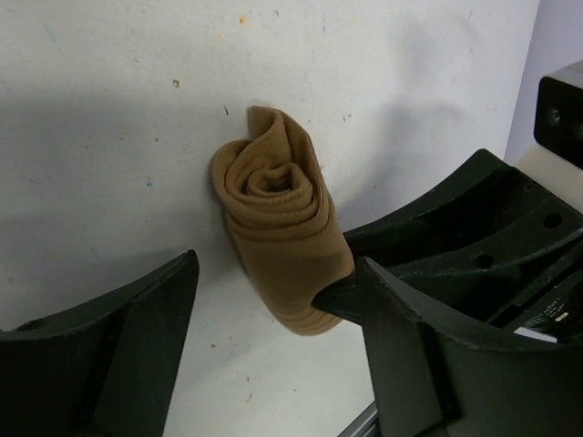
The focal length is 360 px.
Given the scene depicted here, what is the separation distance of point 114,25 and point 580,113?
0.20 meters

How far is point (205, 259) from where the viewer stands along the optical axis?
16.7cm

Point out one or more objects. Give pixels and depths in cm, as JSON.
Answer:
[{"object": "olive-brown sock", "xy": [278, 219], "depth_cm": 14.7}]

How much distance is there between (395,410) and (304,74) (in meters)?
0.16

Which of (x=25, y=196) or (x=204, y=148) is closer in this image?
(x=25, y=196)

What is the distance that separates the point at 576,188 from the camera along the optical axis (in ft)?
0.58

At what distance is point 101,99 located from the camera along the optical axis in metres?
0.12

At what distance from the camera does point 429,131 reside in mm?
330

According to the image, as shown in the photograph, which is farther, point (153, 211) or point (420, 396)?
point (153, 211)

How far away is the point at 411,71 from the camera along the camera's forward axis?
0.28 metres

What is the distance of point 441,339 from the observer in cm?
6.8

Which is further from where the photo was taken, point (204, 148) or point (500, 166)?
point (500, 166)

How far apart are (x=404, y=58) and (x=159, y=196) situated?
8.50 inches

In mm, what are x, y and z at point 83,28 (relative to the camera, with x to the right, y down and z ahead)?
(-65, -60, 110)

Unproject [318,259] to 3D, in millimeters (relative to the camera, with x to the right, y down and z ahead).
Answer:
(13, 17, 160)

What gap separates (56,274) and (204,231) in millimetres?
61

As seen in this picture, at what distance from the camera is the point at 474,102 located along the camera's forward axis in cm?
40.7

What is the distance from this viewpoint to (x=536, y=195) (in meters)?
0.18
